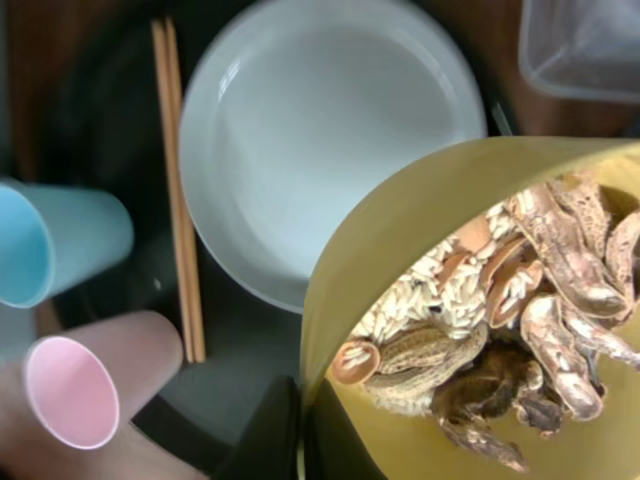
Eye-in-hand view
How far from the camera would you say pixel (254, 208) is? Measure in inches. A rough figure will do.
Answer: 11 in.
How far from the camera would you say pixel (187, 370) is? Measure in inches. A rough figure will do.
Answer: 13 in.
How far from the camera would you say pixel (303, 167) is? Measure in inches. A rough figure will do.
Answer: 11 in.
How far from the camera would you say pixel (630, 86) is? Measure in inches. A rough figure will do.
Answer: 8 in.
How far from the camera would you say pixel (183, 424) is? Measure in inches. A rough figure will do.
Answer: 14 in.
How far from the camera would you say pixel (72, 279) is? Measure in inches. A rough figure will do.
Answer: 11 in.
